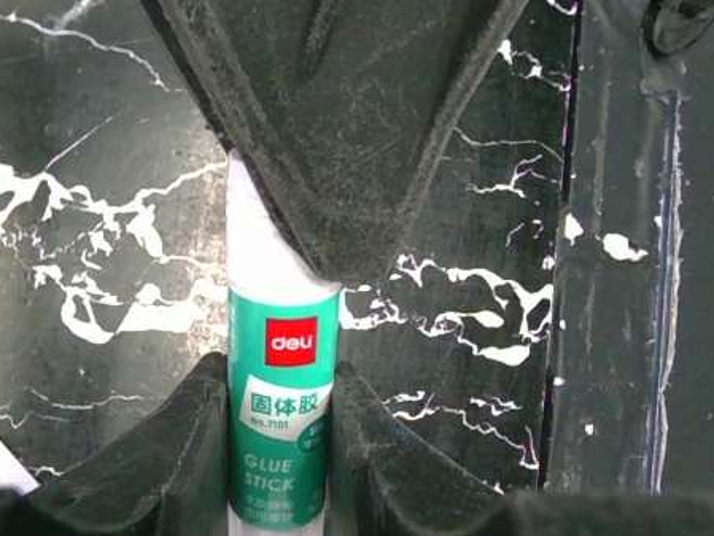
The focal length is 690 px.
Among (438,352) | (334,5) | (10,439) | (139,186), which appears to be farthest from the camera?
(438,352)

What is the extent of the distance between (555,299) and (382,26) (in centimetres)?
26.5

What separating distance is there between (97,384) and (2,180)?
0.256 ft

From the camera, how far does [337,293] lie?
115 millimetres

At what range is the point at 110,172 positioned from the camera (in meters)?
0.243

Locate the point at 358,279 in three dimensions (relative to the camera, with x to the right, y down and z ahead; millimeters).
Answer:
(0, 2, 107)

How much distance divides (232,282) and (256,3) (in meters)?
0.047

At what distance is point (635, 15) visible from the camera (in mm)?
367

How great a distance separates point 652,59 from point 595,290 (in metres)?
0.125

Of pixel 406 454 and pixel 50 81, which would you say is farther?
pixel 50 81

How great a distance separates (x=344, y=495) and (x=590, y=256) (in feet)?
0.894

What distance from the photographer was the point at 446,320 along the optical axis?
0.304 meters

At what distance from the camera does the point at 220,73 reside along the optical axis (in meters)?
0.080

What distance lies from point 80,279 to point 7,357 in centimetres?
3.6

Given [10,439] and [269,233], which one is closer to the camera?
[269,233]

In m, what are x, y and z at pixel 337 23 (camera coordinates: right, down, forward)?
(-0.002, -0.030, 0.084)

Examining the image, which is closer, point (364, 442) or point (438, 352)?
point (364, 442)

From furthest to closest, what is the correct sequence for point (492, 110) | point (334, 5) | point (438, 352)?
point (492, 110) → point (438, 352) → point (334, 5)

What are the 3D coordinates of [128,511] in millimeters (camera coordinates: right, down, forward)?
(-23, 25, 67)

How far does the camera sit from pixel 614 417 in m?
0.346

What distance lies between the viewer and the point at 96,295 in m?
0.238

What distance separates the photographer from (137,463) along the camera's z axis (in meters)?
0.084

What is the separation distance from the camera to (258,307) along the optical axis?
0.359 feet
